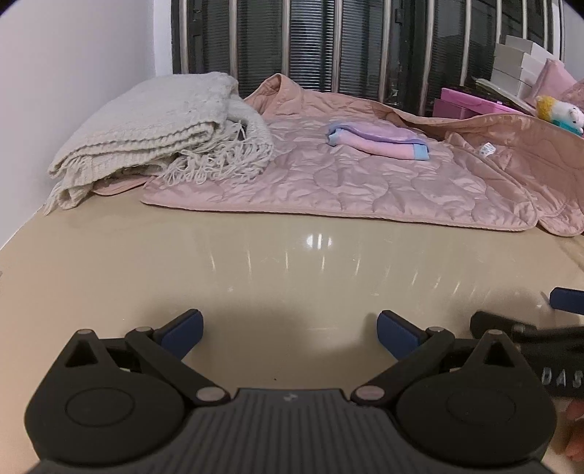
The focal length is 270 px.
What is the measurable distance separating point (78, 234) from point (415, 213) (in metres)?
0.359

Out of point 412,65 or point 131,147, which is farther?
point 412,65

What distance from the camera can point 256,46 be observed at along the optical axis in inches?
22.57

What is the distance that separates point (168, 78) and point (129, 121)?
0.562 feet

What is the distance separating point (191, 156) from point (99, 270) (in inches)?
6.64

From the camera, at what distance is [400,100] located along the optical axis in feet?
2.308

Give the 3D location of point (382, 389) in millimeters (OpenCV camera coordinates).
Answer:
(23, 36, 60)

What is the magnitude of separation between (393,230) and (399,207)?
0.118 ft

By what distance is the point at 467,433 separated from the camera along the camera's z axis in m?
0.038

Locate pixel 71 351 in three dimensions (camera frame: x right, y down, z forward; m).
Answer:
(-0.072, 0.034, 0.064)

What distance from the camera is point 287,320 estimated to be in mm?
162

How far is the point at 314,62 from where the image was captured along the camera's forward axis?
0.623 m

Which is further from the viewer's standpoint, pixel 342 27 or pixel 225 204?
pixel 342 27

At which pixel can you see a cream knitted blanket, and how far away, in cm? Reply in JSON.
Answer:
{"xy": [157, 128], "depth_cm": 28.8}

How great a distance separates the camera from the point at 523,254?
8.30 inches

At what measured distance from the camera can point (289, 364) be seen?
138mm

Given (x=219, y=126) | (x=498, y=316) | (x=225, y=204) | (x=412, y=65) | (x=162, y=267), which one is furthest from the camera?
(x=412, y=65)

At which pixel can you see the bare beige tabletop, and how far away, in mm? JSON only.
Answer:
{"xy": [292, 270], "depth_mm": 198}

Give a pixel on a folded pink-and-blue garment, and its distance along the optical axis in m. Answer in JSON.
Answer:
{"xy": [376, 140], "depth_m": 0.394}

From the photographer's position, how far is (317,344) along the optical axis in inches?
5.83
